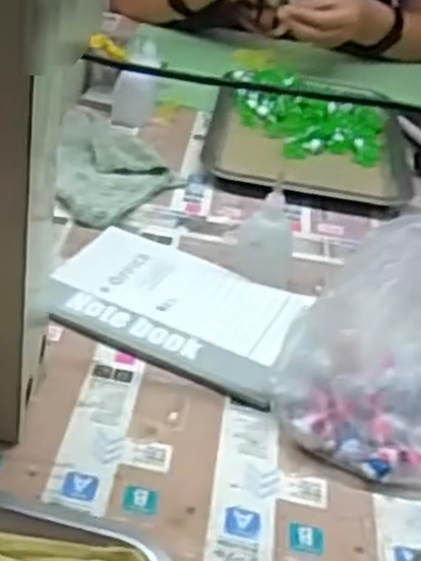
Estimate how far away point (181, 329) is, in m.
0.625
